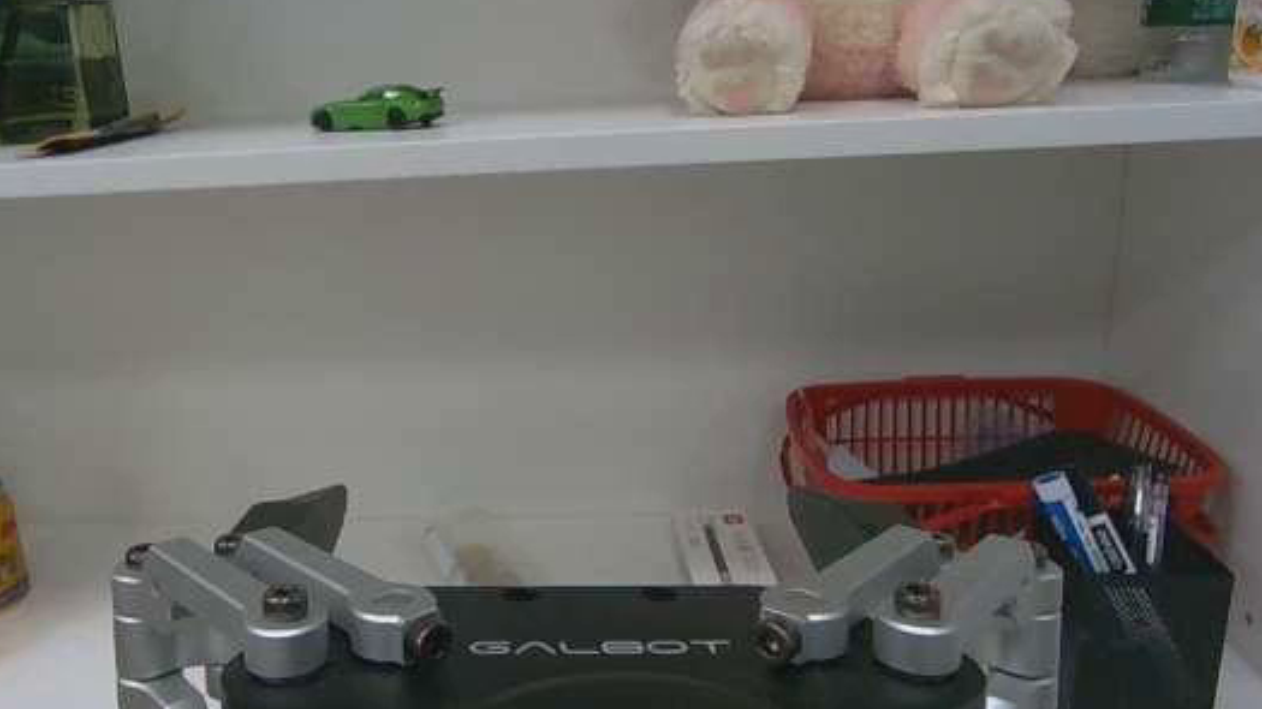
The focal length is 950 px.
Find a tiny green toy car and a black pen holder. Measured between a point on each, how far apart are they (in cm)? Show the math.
Tiny green toy car: pixel (390, 106), depth ≈ 54.1 cm
Black pen holder: pixel (1145, 635), depth ≈ 49.4 cm
Difference across the image ≈ 49.3 cm
Depth difference = 54.1 - 49.4 = 4.7 cm
Straight-line distance = √(difference across the image² + depth difference²) = √(49.3² + 4.7²) = 49.5 cm
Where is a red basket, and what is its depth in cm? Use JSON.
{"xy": [914, 424], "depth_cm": 73.9}
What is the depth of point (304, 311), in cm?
76.6
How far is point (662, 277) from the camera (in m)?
0.73
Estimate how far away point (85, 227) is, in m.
0.76
